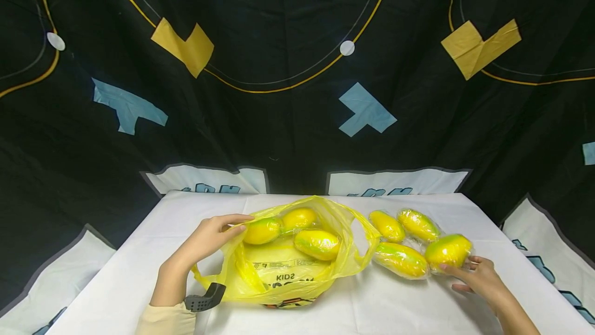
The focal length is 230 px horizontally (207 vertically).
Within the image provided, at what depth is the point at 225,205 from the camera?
0.685 metres

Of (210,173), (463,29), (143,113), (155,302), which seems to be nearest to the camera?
(155,302)

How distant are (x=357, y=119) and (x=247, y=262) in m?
0.445

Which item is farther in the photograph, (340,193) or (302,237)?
(340,193)

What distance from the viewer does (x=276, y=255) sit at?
1.777 feet

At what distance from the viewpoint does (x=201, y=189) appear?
2.436 ft

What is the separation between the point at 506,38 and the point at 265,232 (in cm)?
67.0

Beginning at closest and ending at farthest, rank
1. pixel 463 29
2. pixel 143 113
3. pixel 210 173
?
pixel 463 29 → pixel 143 113 → pixel 210 173

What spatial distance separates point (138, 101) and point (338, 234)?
1.853 feet

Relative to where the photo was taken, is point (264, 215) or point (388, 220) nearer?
point (264, 215)

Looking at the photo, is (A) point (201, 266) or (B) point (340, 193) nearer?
(A) point (201, 266)

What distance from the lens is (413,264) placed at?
0.471 m

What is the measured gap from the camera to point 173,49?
436 millimetres

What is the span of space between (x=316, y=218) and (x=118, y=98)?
0.551 meters

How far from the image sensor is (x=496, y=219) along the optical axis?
65.0 centimetres

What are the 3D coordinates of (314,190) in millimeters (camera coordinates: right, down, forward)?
(34, 83, 726)

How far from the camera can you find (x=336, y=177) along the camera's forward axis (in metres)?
0.688

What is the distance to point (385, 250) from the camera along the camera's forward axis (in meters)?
0.489

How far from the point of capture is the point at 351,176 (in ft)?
2.238

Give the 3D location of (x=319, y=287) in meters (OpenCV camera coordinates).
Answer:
(0.028, 0.248, 0.416)

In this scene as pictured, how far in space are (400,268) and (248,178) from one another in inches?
18.68

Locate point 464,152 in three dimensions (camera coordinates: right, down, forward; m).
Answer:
(0.438, -0.043, 0.616)

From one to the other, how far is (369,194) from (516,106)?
1.424ft
